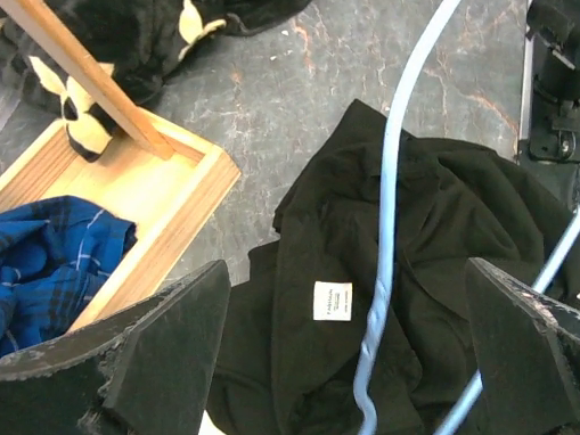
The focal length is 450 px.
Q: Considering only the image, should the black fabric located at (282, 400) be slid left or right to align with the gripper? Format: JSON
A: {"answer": "right"}
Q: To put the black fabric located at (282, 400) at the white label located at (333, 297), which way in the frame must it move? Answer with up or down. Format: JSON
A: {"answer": "up"}
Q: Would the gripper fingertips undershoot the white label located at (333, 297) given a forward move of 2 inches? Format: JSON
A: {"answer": true}
